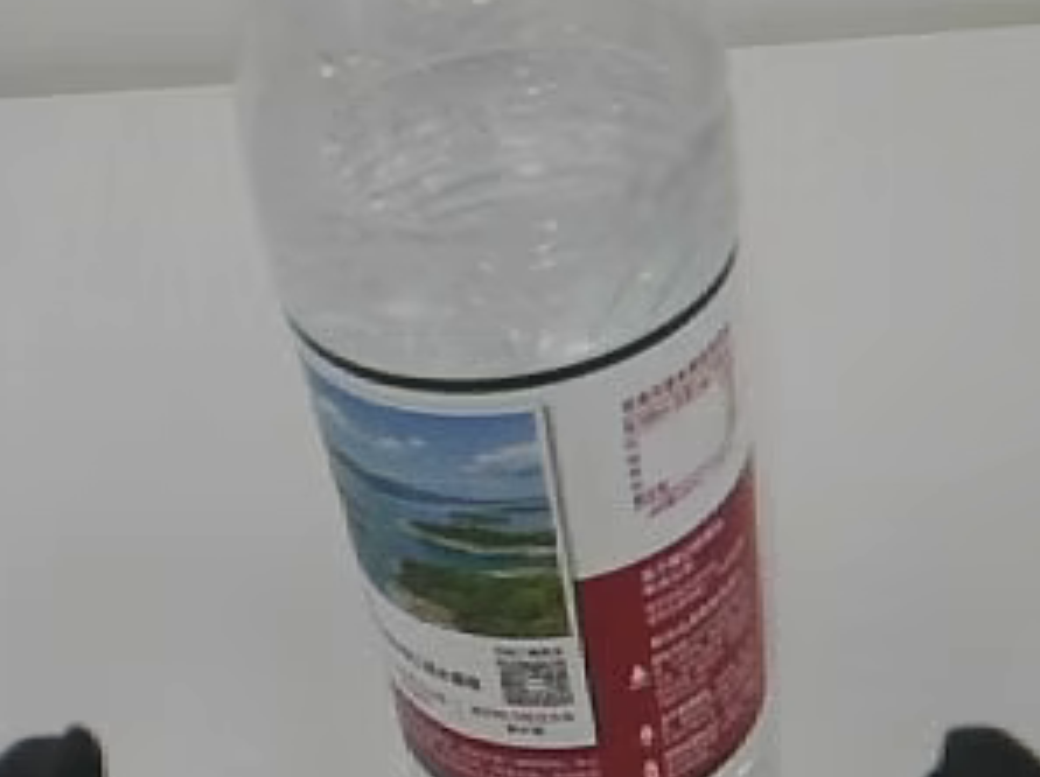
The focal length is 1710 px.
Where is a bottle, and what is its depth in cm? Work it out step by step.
Location: (509, 355)
Edges: (280, 307), (734, 269)
Span in pixels = √((734 - 280)² + (307 - 269)²) = 456 px
Physical span ≈ 5.8 cm
Depth = focal length · physical span / span in pixels = 1710 · 5.8 / 456 = 21.8 cm
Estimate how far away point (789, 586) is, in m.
0.351
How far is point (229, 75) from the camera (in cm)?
55.6
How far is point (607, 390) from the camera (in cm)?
21.3
